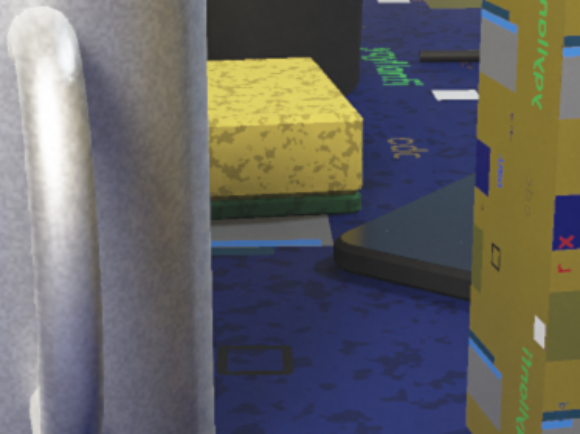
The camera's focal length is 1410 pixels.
### How far is the spot at (346, 62) to the sponge near (281, 141)? No need to be exact. Use a full sentence.
From the spot at (346, 62) to the sponge near (281, 141) it is 171 mm.

### Camera distance of the sponge near (281, 141)? No need to be exact. Use a full sentence.
The sponge near (281, 141) is at a depth of 432 mm.

### Checking: how far is the spot at (574, 213) from my camera right now? No need to be exact. Use a full sentence.
The distance from the camera to the spot at (574, 213) is 245 mm.

### Range to the spot at (346, 62)? No need to be exact. Use a full sentence.
The spot at (346, 62) appears at a camera distance of 596 mm.

### Range to the spot at (131, 385)? No need to be exact. Use a full sentence.
The range from the camera to the spot at (131, 385) is 251 mm.

